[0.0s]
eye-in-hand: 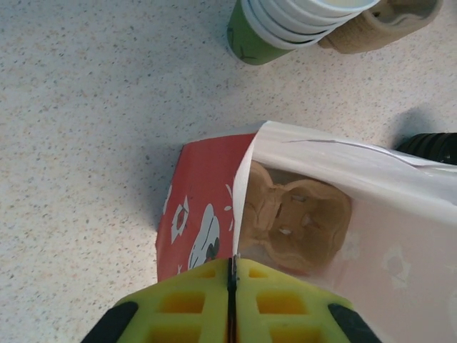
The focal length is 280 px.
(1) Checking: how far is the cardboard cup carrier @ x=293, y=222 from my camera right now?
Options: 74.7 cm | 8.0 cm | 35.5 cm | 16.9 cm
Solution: 35.5 cm
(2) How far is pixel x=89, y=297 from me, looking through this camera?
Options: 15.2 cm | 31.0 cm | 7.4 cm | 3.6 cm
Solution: 31.0 cm
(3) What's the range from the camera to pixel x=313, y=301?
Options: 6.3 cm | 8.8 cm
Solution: 6.3 cm
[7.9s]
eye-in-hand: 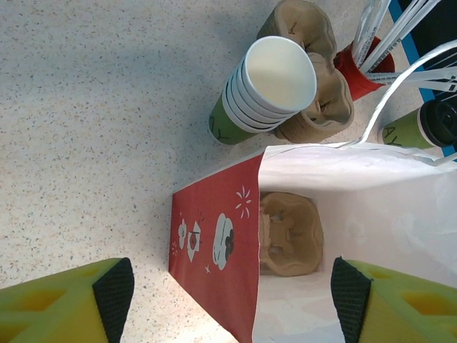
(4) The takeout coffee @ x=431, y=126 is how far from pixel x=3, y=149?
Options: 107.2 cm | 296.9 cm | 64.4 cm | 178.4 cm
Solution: 64.4 cm
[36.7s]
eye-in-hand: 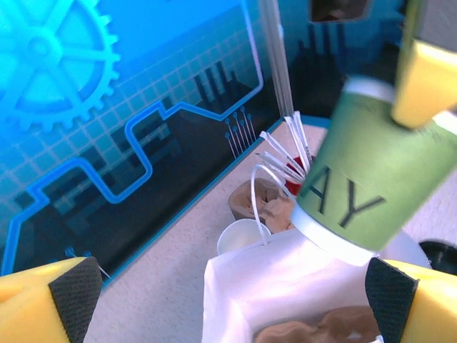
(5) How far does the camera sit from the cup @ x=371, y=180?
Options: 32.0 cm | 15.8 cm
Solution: 15.8 cm
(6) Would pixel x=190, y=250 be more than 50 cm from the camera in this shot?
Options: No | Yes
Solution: Yes
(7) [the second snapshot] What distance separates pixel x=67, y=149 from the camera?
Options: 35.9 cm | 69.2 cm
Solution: 35.9 cm
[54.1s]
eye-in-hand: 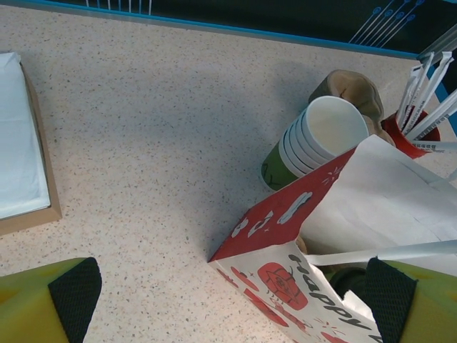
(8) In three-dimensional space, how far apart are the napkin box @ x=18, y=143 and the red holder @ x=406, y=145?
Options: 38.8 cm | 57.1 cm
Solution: 57.1 cm
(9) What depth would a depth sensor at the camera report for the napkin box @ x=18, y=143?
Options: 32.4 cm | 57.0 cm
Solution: 32.4 cm
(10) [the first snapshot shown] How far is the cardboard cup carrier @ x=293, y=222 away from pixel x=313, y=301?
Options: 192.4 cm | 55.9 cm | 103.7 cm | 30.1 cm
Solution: 30.1 cm
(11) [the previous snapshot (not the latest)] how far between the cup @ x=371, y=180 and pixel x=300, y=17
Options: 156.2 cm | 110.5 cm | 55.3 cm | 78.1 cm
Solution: 78.1 cm
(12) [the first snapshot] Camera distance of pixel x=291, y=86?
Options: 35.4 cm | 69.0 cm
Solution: 35.4 cm
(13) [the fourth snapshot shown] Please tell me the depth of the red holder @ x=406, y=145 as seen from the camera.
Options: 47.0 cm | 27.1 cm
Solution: 47.0 cm
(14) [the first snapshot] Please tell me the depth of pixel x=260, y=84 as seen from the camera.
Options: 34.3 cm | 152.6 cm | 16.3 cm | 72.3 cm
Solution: 34.3 cm
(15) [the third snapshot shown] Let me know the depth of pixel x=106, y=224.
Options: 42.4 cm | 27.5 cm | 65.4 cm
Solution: 65.4 cm
